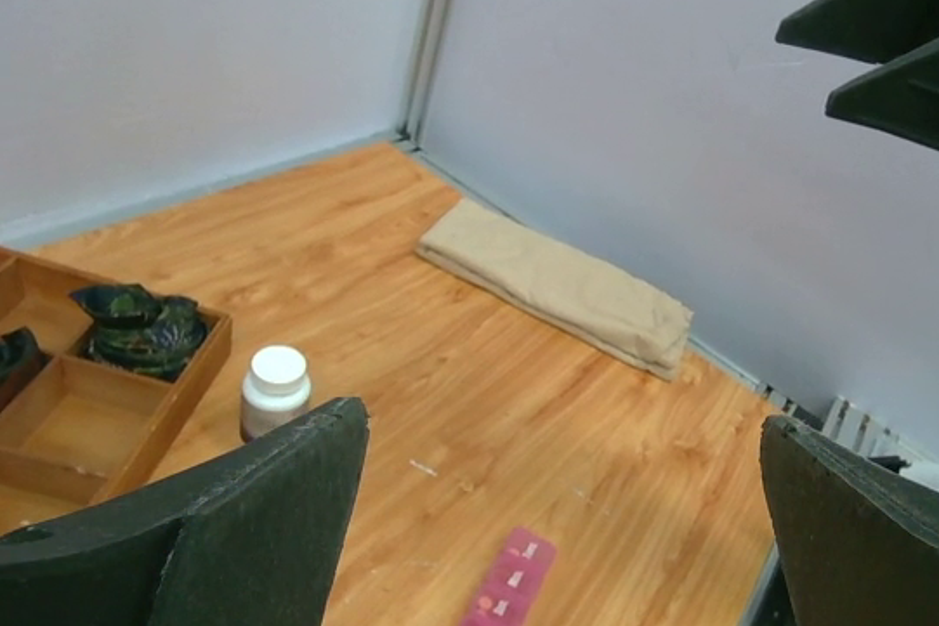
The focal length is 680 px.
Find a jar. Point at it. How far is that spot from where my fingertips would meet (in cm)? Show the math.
Where the fingertips would meet: at (559, 418), depth ≈ 14.9 cm
Jar: at (276, 384), depth ≈ 49.8 cm
Ahead = object depth - fingertip depth = 49.8 - 14.9 = 34.9 cm
Right of the fingertips ≈ -21.0 cm
Down from the fingertips ≈ 1.8 cm
Distance = √(ahead² + right² + down²) = √(34.9² + (-21.0)² + 1.8²) = 40.8 cm
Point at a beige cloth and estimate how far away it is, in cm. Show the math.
Pixel: (558, 283)
Edge pixels: (439, 221), (683, 346)
Size in pixels = √((683 - 439)² + (346 - 221)²) = 274 px
Physical size ≈ 32.6 cm
Distance = focal length × physical size / size in pixels = 680 × 32.6 / 274 = 80.9 cm
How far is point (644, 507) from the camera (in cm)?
64.1
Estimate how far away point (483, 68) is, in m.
0.940
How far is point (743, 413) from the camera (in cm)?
79.1
